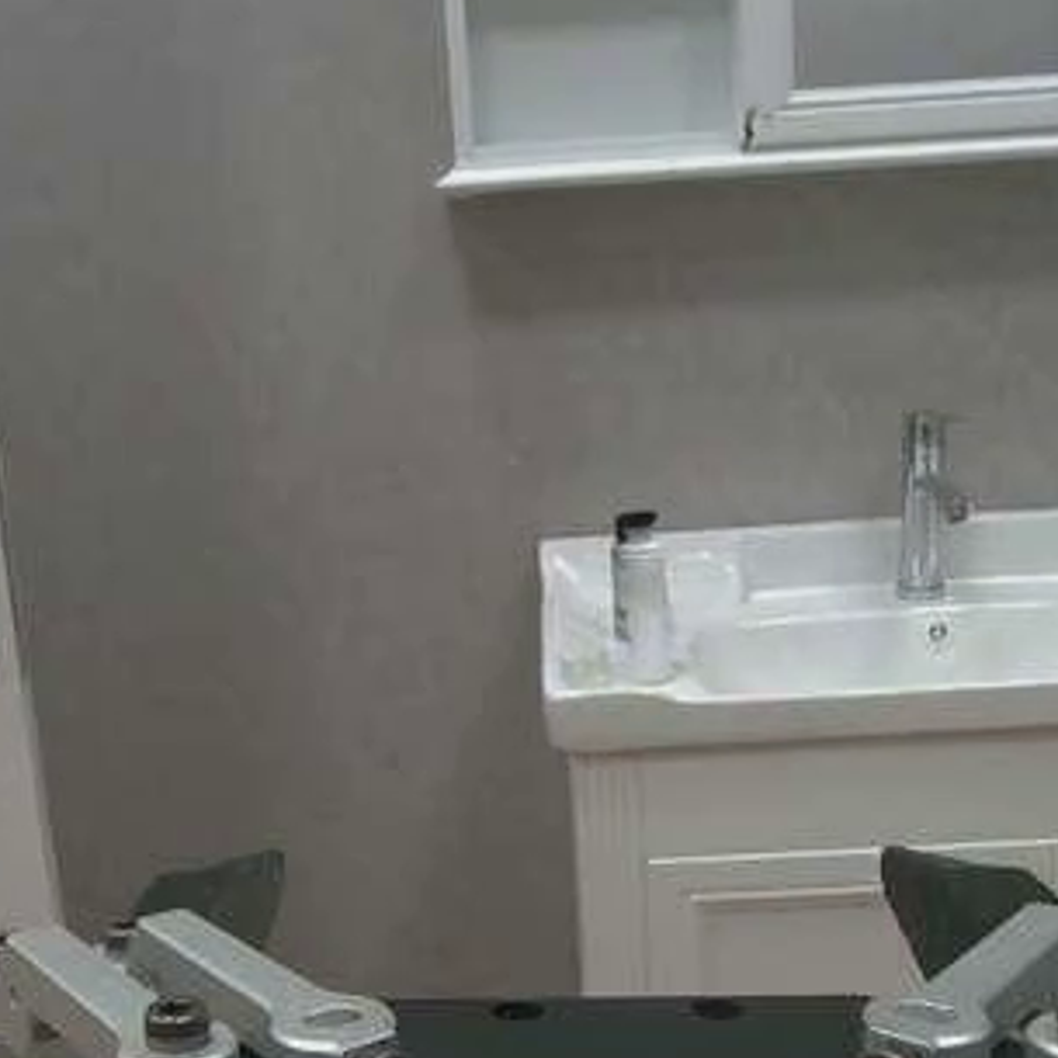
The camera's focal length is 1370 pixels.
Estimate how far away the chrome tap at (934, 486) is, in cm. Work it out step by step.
Actual size ≈ 18.8 cm
Endpoints: (930, 599), (938, 415)
Size in pixels = √((938 - 930)² + (599 - 415)²) = 184 px
Depth = focal length · actual size / size in pixels = 1370 · 18.8 / 184 = 140.0 cm
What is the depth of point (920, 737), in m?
1.033
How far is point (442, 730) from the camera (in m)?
1.494
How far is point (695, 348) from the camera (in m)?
1.405
